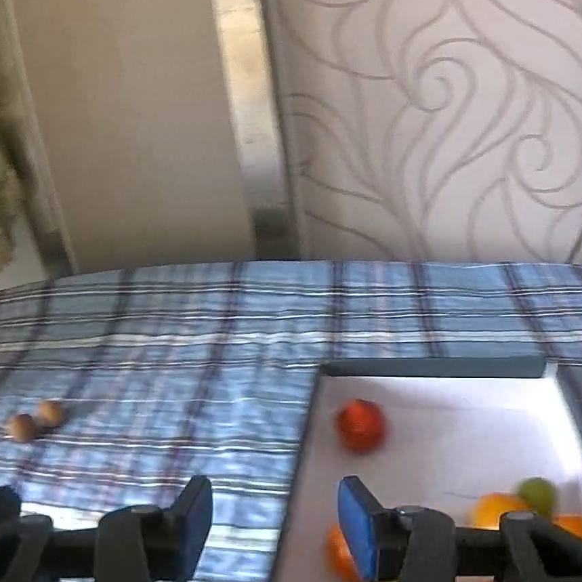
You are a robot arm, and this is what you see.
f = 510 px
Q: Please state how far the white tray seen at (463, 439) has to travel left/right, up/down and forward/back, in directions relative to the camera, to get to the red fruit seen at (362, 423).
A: left: 71 millimetres, up: 13 millimetres, back: 4 millimetres
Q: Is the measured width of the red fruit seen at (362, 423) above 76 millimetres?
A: no
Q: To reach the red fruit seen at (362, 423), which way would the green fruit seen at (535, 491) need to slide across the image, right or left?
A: left
